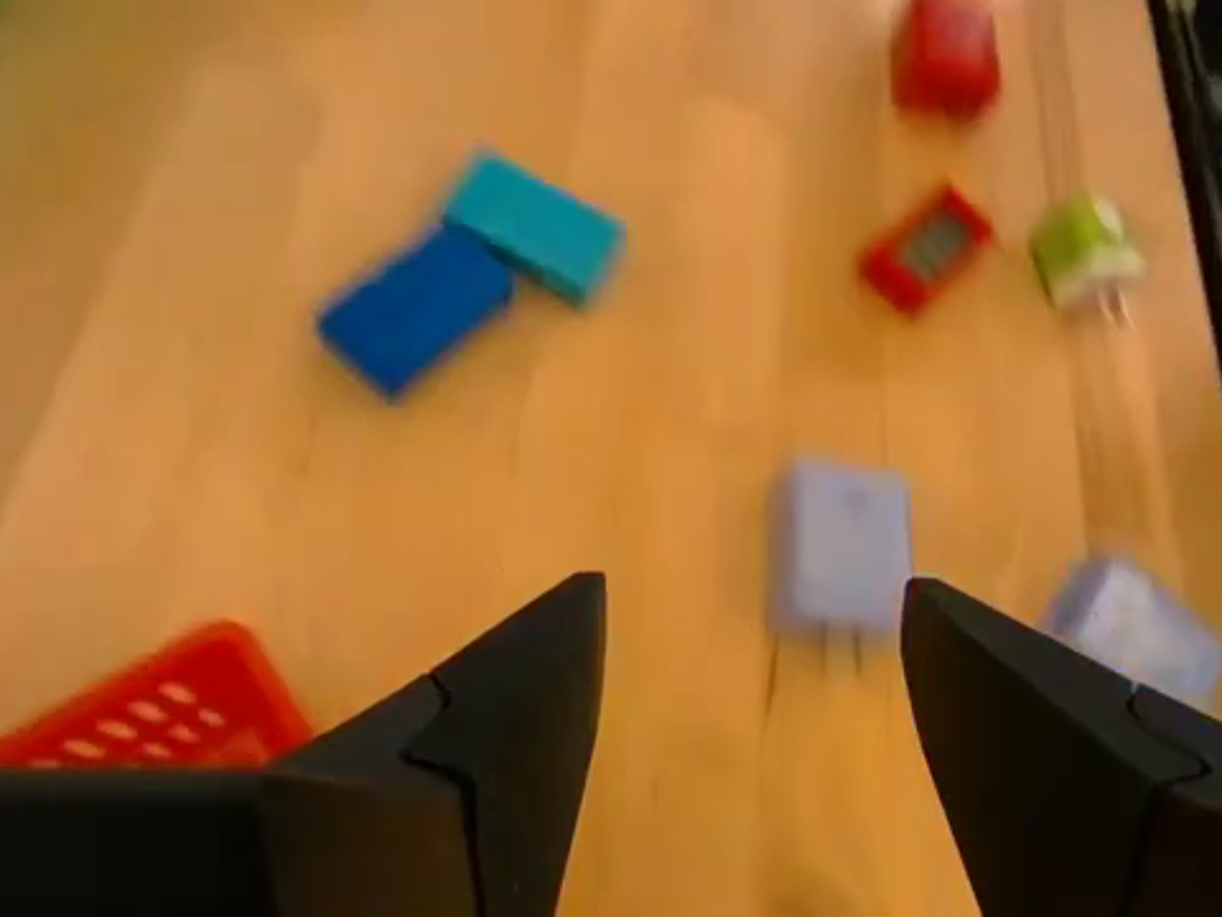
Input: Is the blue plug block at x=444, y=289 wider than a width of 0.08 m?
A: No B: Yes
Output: A
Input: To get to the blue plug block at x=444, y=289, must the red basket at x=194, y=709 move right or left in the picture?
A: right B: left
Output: A
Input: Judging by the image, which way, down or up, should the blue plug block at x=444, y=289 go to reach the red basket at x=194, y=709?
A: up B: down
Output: B
